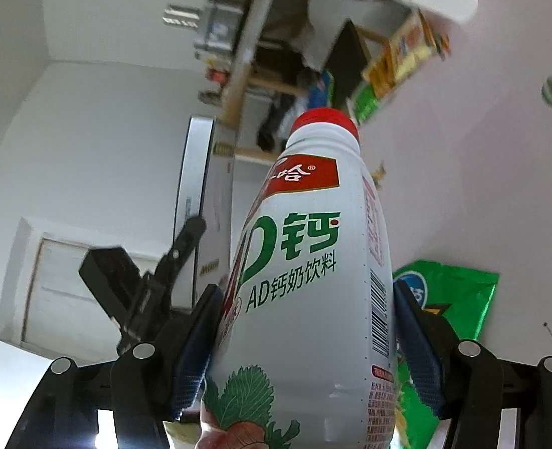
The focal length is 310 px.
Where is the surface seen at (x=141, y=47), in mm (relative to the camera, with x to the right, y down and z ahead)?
(-1260, -1551, 2263)

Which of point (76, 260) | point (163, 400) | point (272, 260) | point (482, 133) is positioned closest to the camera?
point (163, 400)

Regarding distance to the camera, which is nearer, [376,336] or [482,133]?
[376,336]

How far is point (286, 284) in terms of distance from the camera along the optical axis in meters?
0.093

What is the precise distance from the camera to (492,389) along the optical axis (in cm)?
5.8

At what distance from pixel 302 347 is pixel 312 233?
0.038 m

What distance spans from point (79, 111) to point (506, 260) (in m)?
2.799

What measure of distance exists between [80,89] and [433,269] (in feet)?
9.626

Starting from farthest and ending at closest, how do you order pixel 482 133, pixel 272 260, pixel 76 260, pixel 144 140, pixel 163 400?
pixel 144 140, pixel 76 260, pixel 482 133, pixel 272 260, pixel 163 400

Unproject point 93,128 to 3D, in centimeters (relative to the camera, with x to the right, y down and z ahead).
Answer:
(-148.4, -74.0, 207.5)

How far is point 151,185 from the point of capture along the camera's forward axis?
6.829 feet

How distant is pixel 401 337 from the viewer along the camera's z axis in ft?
0.329

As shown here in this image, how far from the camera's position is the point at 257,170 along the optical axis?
2393 millimetres

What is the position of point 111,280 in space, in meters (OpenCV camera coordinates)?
(-0.219, 0.075, 0.363)

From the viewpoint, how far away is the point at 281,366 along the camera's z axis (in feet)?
0.258

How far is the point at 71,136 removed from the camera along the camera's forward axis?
1990 millimetres

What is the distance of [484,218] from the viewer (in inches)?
8.56

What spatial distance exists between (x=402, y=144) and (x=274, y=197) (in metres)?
0.305

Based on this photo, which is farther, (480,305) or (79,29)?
(79,29)

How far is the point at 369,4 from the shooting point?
1.261 meters

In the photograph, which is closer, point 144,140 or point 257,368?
point 257,368

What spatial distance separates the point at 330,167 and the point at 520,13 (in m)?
0.261

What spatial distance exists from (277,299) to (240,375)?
0.083 ft
